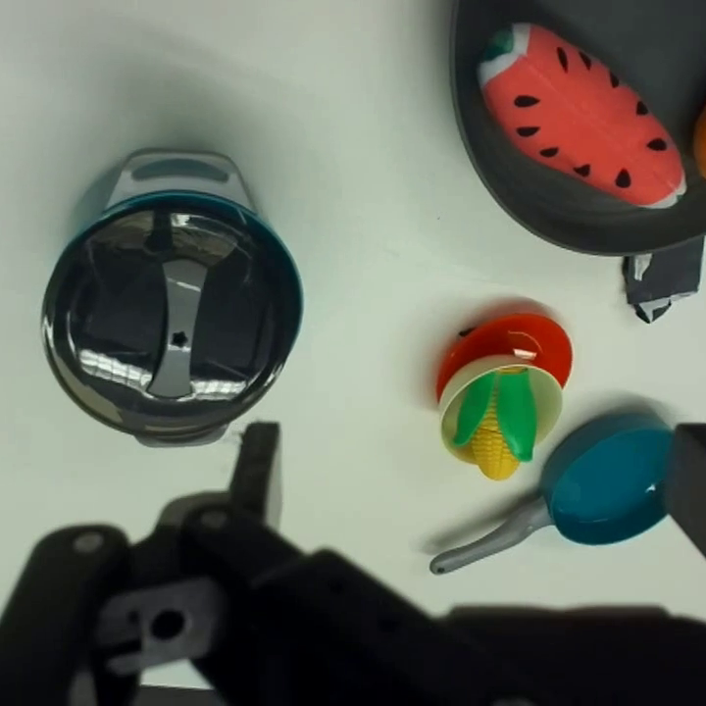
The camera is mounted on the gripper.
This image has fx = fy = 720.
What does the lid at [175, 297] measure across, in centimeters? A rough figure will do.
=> 12
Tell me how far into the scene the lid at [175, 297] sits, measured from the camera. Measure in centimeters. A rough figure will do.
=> 32
